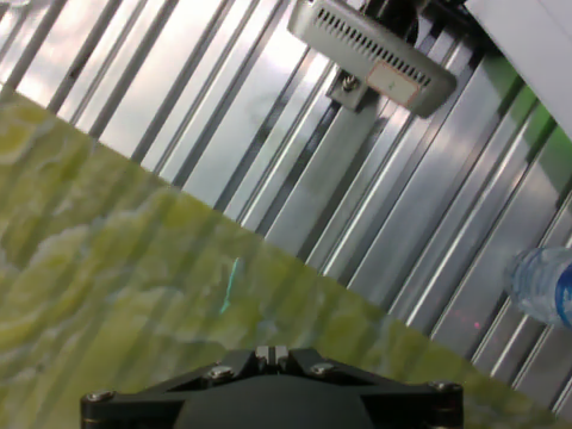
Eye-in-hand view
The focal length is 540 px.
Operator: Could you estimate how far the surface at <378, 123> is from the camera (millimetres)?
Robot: 446 mm
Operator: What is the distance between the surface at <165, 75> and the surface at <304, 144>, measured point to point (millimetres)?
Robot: 129 mm
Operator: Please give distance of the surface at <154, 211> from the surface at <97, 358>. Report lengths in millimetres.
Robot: 130 mm
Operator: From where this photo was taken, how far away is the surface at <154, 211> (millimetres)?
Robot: 445 mm
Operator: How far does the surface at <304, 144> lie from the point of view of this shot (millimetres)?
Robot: 446 mm
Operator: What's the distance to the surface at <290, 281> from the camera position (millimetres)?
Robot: 446 mm
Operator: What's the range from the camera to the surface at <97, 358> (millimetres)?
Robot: 448 mm
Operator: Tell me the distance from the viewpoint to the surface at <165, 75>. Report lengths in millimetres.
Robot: 445 mm
